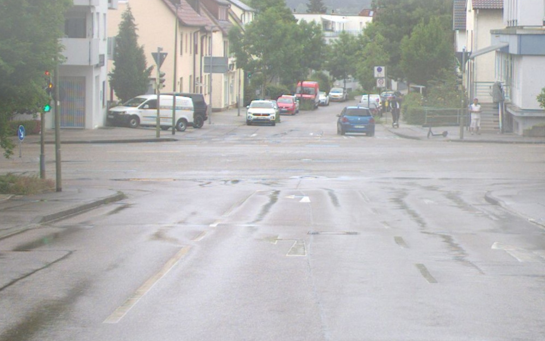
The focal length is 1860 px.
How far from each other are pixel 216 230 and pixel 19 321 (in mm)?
13277

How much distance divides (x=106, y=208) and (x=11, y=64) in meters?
6.81

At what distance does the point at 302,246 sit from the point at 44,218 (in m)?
8.40

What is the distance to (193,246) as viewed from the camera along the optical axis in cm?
2478

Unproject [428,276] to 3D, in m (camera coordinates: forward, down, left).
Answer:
(20.27, 1.14, -1.71)

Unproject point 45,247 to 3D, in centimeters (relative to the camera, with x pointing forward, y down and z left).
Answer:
(2454, 101, 297)

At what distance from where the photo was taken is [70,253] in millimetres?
23320

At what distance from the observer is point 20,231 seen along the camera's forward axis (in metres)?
28.6

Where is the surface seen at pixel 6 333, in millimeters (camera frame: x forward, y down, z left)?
(14276, 1234, 2023)

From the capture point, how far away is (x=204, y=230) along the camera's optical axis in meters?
28.9

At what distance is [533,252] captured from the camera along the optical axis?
24.6m

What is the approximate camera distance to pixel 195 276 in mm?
19928

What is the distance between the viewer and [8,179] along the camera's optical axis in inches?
1730

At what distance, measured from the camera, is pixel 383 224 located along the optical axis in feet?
101

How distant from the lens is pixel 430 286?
18929mm
